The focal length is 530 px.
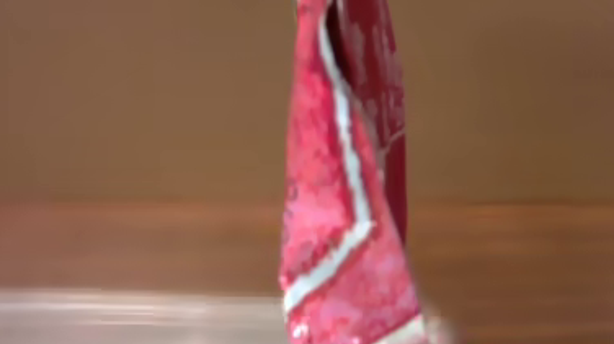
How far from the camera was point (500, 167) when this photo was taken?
349 mm

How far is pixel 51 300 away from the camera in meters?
0.392

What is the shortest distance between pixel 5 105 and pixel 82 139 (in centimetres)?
4.3

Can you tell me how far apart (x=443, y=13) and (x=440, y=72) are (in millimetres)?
38

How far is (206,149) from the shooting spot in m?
0.348

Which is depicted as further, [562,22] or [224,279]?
[224,279]

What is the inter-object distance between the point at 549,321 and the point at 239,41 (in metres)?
0.269

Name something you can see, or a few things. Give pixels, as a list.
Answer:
- red snack wrapper [338,235]

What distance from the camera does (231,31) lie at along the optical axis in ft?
0.875

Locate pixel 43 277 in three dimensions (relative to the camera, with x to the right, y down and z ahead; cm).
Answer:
(-19.2, 7.9, 40.3)

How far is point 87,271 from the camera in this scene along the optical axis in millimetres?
402

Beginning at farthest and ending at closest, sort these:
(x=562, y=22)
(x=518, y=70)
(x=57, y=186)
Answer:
(x=57, y=186) → (x=518, y=70) → (x=562, y=22)

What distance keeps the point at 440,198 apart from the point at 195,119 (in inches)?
7.16

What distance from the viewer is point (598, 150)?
0.329 meters

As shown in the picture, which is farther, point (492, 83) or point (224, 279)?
point (224, 279)

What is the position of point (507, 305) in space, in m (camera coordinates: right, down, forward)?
(0.140, 0.093, 0.352)

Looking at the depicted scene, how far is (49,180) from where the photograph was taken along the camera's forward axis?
15.22 inches

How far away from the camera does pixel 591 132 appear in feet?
1.034
